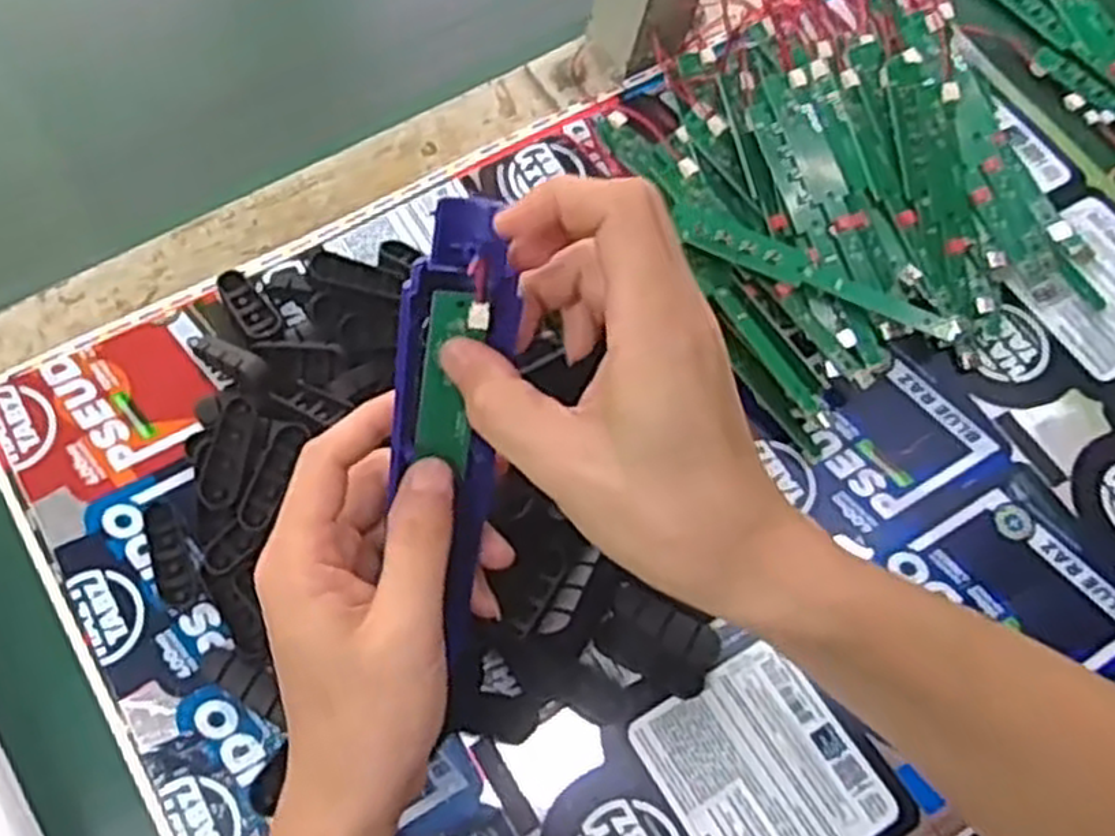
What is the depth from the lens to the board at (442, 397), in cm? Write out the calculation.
Edges: (459, 291), (439, 460)
Actual span parallel to the image plane ≈ 5.8 cm
Span in pixels = √((459 − 439)² + (460 − 291)²) = 170 px
Focal length ≈ 980 px
Distance = focal length × actual span / span in pixels = 980 × 5.8 / 170 = 33.4 cm
